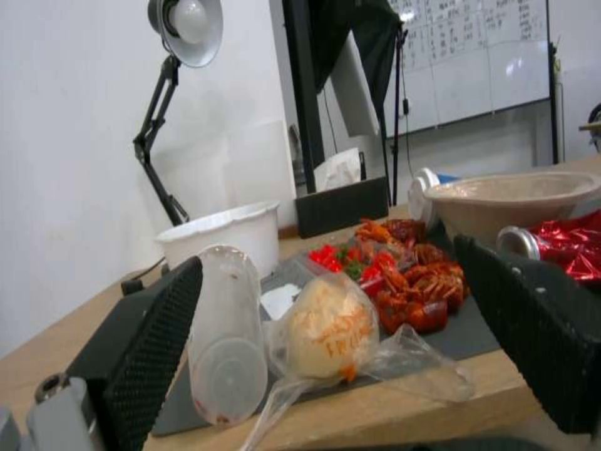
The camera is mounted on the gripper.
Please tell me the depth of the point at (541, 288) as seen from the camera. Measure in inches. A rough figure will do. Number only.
3
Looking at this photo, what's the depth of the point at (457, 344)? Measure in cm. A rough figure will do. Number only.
26
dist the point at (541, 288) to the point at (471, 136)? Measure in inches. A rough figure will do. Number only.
133
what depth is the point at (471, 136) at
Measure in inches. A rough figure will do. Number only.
117
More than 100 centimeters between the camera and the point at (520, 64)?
yes
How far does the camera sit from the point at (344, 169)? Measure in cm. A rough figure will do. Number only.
79
